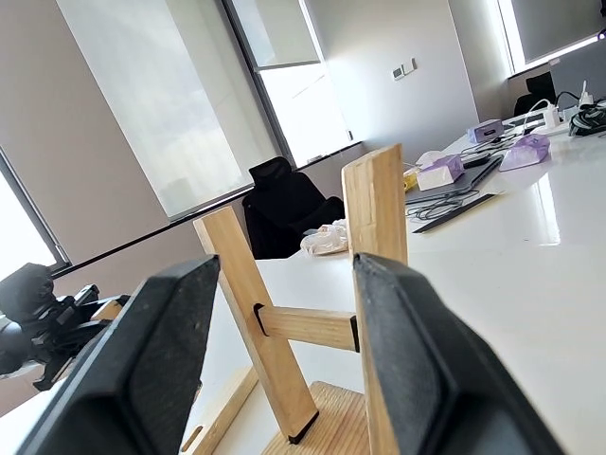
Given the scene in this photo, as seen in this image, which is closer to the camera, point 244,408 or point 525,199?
point 244,408

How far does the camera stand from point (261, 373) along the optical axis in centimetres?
25.1

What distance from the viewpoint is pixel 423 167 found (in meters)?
0.884

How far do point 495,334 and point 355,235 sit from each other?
0.259 meters

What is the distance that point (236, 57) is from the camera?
1929 millimetres

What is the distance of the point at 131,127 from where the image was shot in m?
1.498

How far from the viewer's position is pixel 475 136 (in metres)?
1.292

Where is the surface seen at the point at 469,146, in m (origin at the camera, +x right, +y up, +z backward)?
(0.785, 0.440, -1.294)

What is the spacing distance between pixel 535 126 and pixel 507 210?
78.6 centimetres

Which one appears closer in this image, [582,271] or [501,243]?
[582,271]

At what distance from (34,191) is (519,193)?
65.13 inches

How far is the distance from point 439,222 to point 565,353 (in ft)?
1.387

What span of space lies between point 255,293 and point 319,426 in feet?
0.438

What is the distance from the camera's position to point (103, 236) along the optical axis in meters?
1.306

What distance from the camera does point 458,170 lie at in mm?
859

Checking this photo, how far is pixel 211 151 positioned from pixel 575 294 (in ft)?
5.854

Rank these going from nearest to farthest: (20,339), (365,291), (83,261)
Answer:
(365,291)
(20,339)
(83,261)

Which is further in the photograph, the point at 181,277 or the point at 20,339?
the point at 20,339

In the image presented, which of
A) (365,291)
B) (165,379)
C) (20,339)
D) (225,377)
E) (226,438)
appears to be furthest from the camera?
(225,377)

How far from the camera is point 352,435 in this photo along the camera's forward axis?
9.41 inches

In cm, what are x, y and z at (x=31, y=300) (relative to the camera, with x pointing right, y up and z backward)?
(-21.7, -4.6, -23.6)

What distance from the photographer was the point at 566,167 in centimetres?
64.5

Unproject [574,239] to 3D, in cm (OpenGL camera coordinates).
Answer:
(38.5, 0.7, -39.4)
